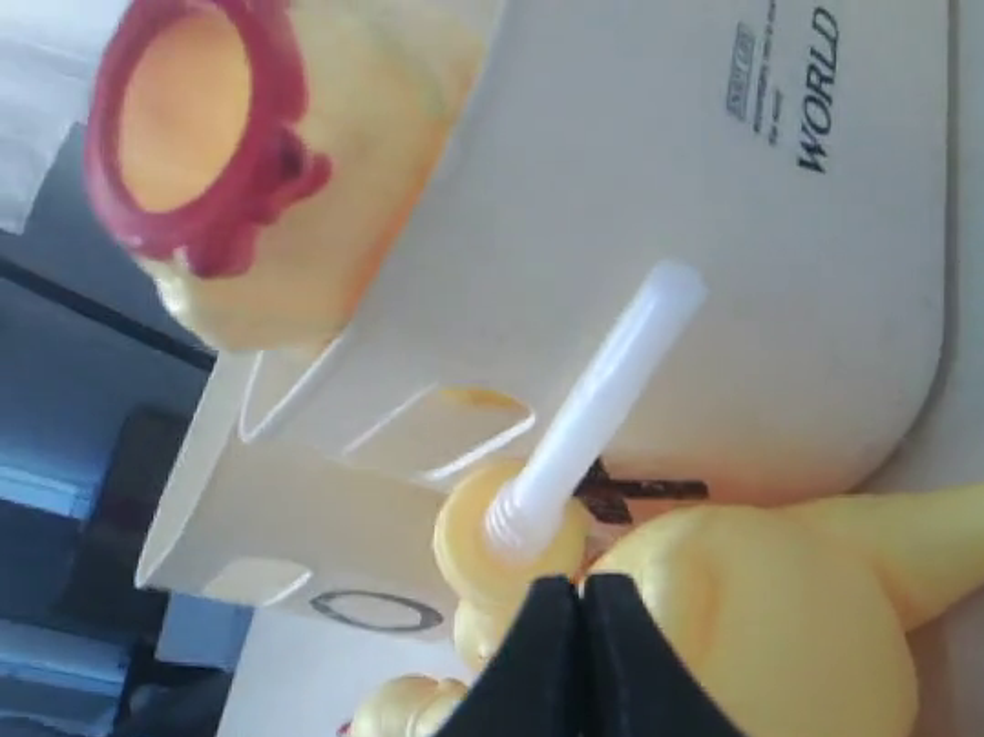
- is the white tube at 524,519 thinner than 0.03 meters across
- yes
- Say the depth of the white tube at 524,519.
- approximately 21.4 centimeters
